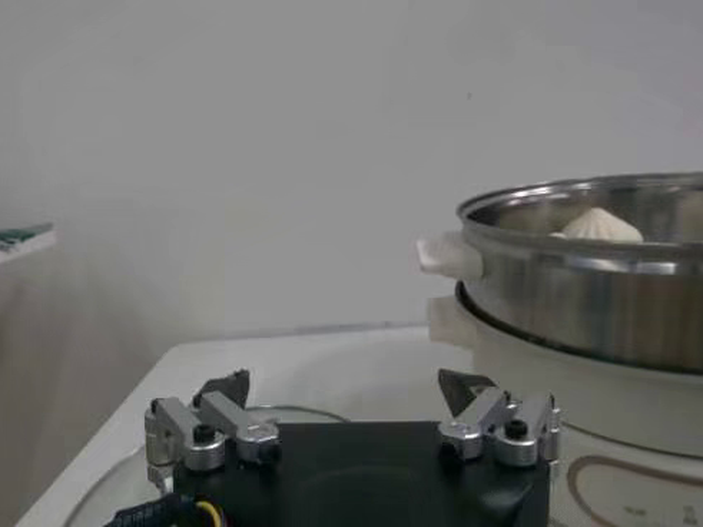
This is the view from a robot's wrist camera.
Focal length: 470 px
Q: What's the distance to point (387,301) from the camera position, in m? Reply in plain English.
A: Looking through the camera, point (387,301) is about 0.718m away.
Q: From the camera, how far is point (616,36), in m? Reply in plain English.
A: Point (616,36) appears at a camera distance of 0.615m.
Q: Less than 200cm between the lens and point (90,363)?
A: Yes
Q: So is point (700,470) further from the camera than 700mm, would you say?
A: No
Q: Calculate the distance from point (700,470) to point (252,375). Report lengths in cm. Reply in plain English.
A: distance from point (700,470) to point (252,375) is roughly 47.0cm
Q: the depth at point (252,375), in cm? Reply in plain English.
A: The depth of point (252,375) is 61.0cm.
